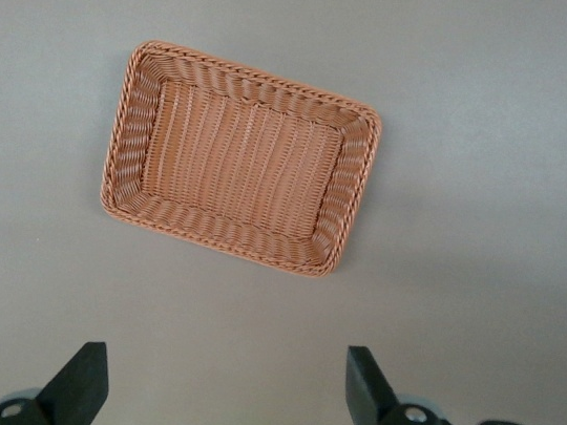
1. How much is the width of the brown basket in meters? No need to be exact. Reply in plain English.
Just about 0.34 m.
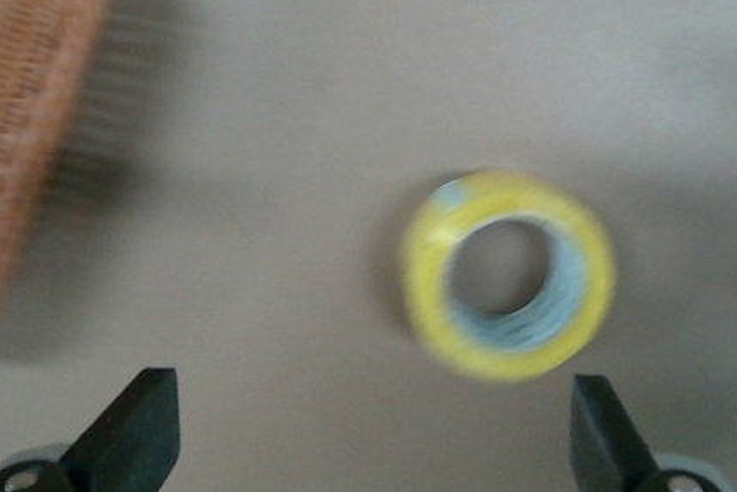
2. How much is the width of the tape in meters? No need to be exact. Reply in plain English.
Just about 0.12 m.
